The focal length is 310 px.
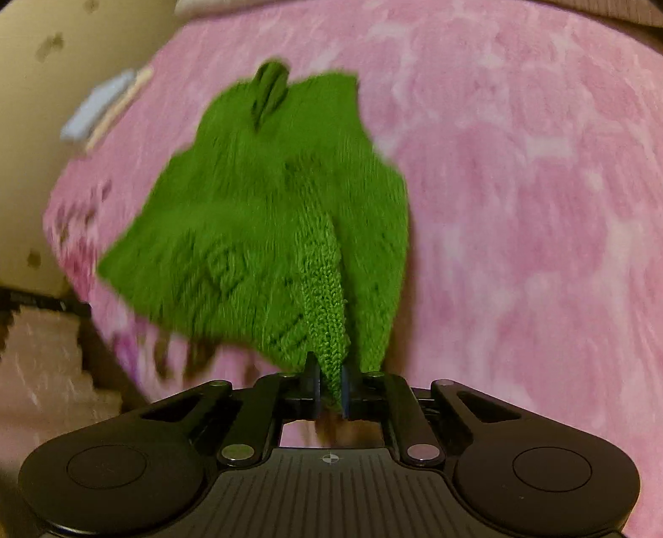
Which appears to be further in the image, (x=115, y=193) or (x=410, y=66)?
(x=115, y=193)

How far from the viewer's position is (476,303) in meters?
0.20

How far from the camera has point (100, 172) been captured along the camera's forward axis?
53.7 centimetres

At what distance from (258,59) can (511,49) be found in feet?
1.40

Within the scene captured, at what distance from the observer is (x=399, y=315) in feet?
0.72

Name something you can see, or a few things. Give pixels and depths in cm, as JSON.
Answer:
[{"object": "green knit garment", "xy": [263, 213], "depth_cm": 24.6}]

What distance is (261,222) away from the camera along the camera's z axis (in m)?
0.24

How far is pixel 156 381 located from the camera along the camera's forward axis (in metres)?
0.27

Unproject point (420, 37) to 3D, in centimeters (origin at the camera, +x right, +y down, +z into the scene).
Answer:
(13.0, -34.2, 35.8)

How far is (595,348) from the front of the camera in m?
0.16

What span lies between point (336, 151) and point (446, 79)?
0.630 ft

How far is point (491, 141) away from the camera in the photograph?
0.26m

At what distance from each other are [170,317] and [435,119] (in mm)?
329

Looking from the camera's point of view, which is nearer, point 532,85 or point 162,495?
point 162,495

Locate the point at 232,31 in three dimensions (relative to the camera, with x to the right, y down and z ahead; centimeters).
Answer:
(-25.8, -62.9, 62.4)

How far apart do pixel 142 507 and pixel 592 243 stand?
28.7 cm

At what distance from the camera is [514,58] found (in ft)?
0.94
